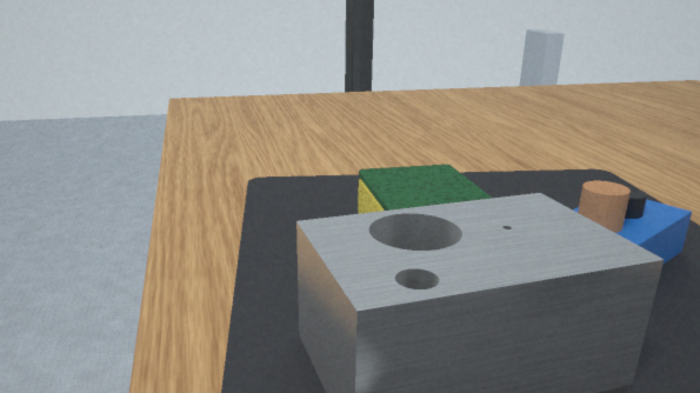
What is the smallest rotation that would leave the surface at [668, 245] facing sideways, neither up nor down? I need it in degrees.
0

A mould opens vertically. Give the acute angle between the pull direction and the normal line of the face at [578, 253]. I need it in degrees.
0

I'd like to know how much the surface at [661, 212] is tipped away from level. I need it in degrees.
0

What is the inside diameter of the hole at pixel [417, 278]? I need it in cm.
1.7

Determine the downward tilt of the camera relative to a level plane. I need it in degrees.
20

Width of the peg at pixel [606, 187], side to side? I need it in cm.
2.7

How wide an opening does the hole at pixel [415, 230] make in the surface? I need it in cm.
4.3

